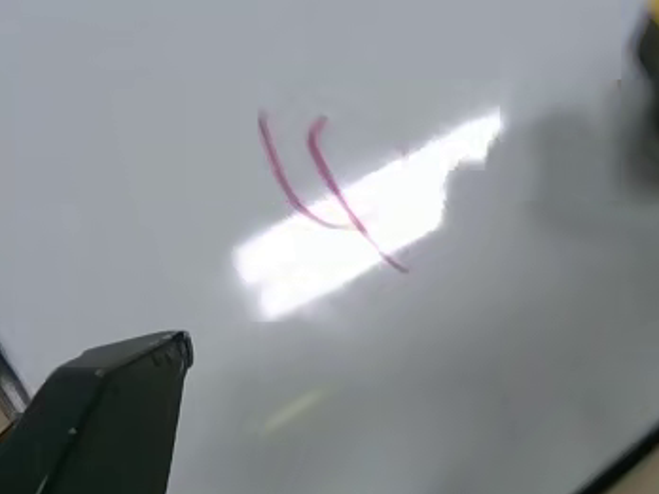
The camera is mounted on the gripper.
1. Distance of the point at column 635, row 243 from the lens, in cm?
18.1 cm
2. Distance of the point at column 574, row 307 from the lens, in cm?
17.4 cm
3. Distance of the point at column 538, row 226 from the lens, in cm?
17.8 cm
4. Distance of the point at column 428, row 326 from the lens, in cm?
16.6 cm
5. Distance of the point at column 135, row 118 from the lens, in cm?
16.5 cm
6. Distance of the point at column 574, row 394 from the lens, in cm?
16.7 cm
7. I want to know how far the point at column 95, row 70 is from the camera. I need it in cm.
16.6 cm
